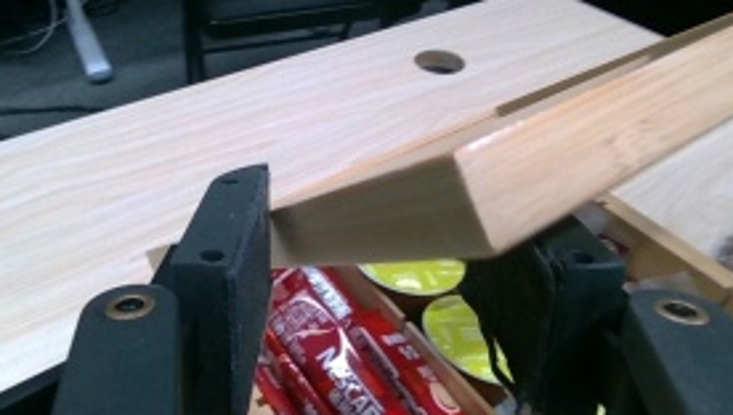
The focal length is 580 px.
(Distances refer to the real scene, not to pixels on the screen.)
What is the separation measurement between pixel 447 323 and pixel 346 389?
2.25 inches

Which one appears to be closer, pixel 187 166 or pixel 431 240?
pixel 431 240

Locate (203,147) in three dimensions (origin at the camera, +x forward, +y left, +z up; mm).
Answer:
(448, 130, 48)

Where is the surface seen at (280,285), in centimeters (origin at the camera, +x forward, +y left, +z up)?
(25.3, 3.8, -3.4)

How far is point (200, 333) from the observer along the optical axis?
75mm

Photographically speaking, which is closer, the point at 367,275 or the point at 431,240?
the point at 431,240

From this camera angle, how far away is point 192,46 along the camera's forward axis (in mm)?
1220

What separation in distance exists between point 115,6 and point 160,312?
233.3 cm

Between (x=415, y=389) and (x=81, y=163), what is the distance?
1.065 ft

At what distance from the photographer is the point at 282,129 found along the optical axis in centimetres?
47.5

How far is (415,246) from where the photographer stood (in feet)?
0.270

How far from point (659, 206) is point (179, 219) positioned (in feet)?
1.130

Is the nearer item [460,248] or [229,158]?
[460,248]

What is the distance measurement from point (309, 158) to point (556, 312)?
0.381m

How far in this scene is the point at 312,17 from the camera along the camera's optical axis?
1.211m

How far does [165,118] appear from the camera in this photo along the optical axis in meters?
0.474

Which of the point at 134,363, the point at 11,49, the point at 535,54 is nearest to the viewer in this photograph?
the point at 134,363

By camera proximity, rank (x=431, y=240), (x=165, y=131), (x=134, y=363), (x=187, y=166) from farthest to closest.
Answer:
(x=165, y=131)
(x=187, y=166)
(x=431, y=240)
(x=134, y=363)

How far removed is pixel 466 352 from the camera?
240 mm

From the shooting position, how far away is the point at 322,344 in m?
0.231

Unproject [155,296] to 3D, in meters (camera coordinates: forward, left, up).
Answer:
(0.070, 0.026, -0.011)

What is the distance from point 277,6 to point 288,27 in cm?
5.1

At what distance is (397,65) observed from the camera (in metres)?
0.566
